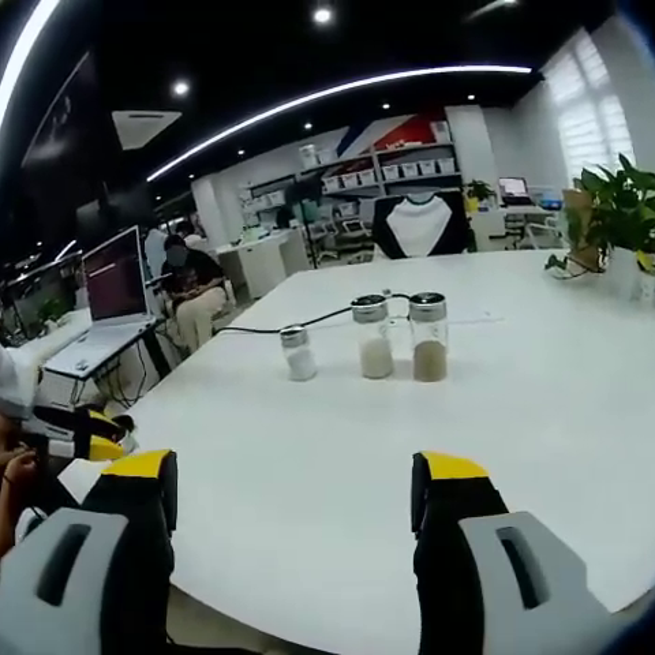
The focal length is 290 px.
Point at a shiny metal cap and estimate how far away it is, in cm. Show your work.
Pixel: (369, 307)
Endpoints: (353, 311), (387, 306)
Size in pixels = √((387 - 353)² + (311 - 306)²) = 34 px
Real size ≈ 5.0 cm
Distance from the camera = focal length · real size / size in pixels = 290 · 5.0 / 34 = 42.6 cm
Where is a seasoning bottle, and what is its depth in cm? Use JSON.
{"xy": [429, 324], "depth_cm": 36.2}
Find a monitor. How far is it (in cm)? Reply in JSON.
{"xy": [113, 265], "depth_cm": 67.9}
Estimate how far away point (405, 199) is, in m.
1.167
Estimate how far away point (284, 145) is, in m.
4.826
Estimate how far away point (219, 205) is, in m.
5.502
